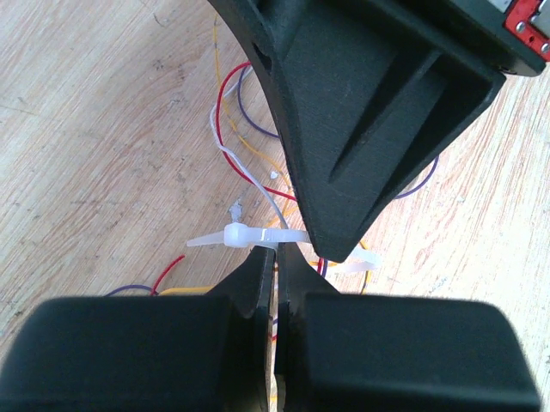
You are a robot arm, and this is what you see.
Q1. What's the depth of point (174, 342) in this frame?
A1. 3.2 centimeters

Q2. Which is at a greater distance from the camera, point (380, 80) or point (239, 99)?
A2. Point (239, 99)

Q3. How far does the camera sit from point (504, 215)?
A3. 21.4 centimeters

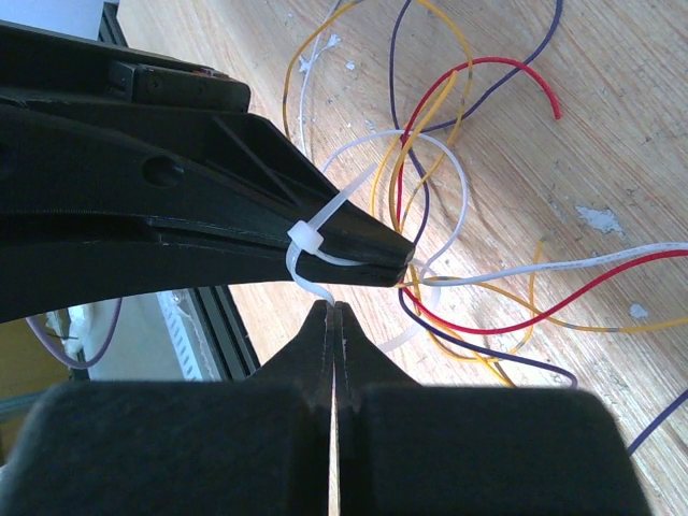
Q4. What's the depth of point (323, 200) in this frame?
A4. 14.5 centimeters

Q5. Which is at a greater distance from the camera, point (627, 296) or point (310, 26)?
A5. Point (310, 26)

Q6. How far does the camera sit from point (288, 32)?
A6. 28.4 centimeters

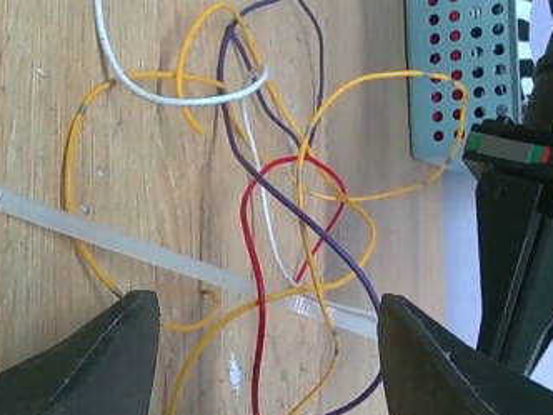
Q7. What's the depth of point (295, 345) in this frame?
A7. 27.7 centimeters

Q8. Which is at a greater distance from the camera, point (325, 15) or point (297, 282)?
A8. Point (325, 15)

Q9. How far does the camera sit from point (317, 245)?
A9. 30.3 centimeters

